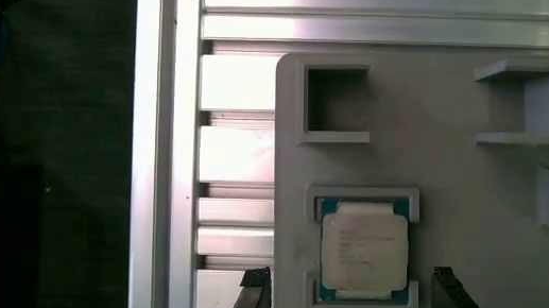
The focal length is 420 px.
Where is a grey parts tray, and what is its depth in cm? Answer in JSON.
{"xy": [419, 103], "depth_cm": 22.8}
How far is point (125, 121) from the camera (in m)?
1.075
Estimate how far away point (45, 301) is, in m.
1.056
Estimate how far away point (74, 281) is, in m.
1.057
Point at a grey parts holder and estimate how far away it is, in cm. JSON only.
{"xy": [533, 91], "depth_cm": 21.8}
